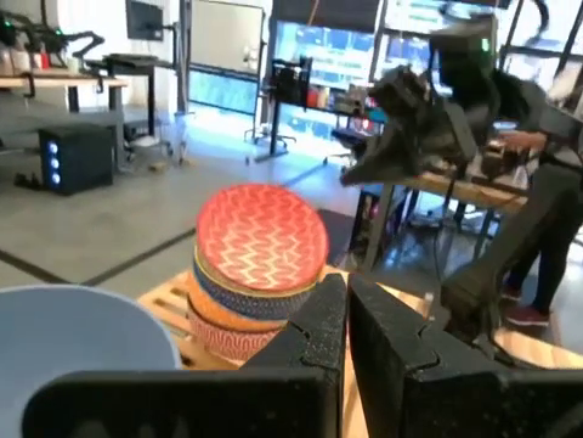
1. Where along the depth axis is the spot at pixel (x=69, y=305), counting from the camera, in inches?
10.0 inches
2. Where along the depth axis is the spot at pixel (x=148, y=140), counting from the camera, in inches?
165.5 inches
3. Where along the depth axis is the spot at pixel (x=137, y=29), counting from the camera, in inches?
149.5 inches
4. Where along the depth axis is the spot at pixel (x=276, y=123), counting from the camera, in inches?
198.8 inches
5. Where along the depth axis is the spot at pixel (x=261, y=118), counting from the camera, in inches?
206.9 inches
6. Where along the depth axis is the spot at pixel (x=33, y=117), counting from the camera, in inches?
125.5 inches
